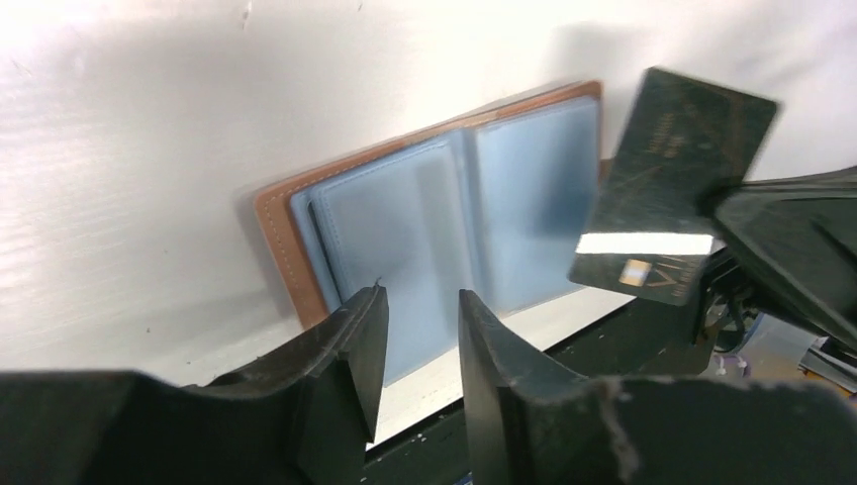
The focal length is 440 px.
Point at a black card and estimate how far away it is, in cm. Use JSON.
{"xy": [697, 125], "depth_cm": 15.5}
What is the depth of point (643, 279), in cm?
17.7
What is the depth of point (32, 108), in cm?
10.7
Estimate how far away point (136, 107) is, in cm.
11.8
